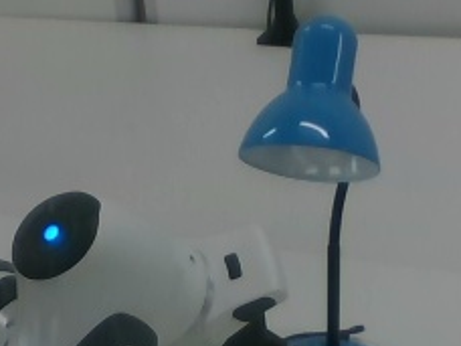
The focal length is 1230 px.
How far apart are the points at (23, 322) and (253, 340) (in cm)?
20.9
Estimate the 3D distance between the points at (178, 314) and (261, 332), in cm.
10.9
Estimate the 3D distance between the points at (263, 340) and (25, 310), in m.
0.224
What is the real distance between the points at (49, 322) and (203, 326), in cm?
13.2
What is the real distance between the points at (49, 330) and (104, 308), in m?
0.040
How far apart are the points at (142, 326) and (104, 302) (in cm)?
4.1
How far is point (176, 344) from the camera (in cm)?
90.2
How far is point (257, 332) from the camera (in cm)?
96.2
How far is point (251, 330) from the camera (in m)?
0.955
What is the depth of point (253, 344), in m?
0.961
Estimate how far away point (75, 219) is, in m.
0.818
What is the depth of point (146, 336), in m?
0.856
